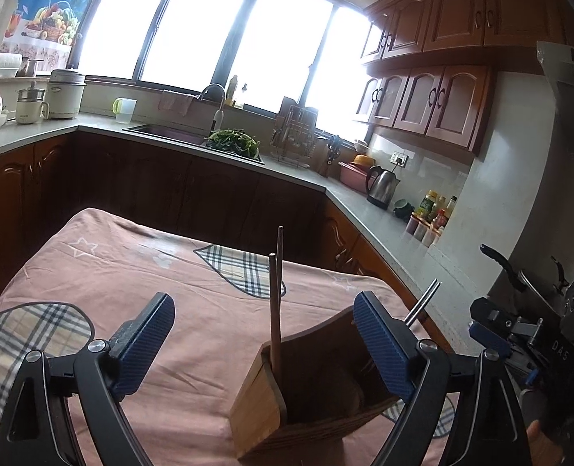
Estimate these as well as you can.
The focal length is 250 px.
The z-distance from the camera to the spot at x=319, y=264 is 121 cm.
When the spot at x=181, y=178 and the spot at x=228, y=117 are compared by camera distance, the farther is the spot at x=228, y=117.
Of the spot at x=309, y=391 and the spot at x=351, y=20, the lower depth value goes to the spot at x=309, y=391.
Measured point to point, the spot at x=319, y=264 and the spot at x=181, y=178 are 82 cm apart.
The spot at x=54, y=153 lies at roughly 79 cm from the camera.
